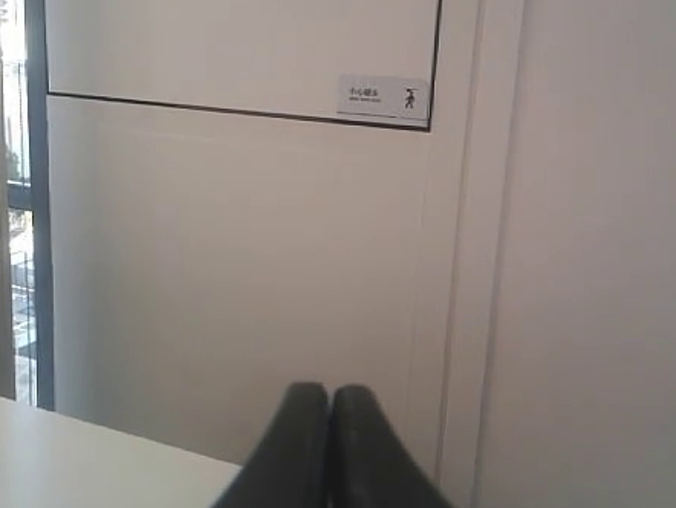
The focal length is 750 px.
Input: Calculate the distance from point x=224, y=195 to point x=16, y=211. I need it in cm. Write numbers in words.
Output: forty-nine centimetres
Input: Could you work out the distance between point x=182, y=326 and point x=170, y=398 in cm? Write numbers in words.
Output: seventeen centimetres
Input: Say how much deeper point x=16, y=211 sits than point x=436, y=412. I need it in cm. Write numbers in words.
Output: thirty centimetres
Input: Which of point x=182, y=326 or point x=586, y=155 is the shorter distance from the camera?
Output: point x=586, y=155
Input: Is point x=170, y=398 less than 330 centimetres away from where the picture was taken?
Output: yes
